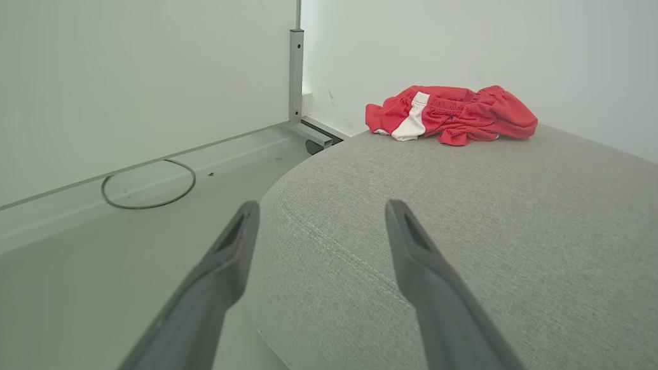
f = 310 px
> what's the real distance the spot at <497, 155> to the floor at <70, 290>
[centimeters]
75.1 cm
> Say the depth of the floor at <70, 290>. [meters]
0.537 m
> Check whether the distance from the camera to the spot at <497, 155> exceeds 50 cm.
no
